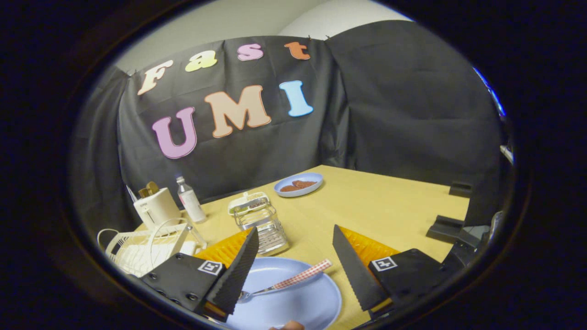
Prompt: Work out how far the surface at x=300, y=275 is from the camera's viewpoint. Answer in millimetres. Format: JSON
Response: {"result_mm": 159}

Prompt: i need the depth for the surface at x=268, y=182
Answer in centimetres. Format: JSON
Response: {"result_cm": 91.1}

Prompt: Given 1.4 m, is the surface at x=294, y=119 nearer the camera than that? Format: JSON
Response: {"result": true}

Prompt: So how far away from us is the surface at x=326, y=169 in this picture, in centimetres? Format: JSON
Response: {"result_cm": 82.2}

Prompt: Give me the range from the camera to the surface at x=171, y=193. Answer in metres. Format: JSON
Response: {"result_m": 0.697}

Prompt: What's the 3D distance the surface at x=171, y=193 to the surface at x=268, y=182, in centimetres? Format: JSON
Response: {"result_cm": 66.1}

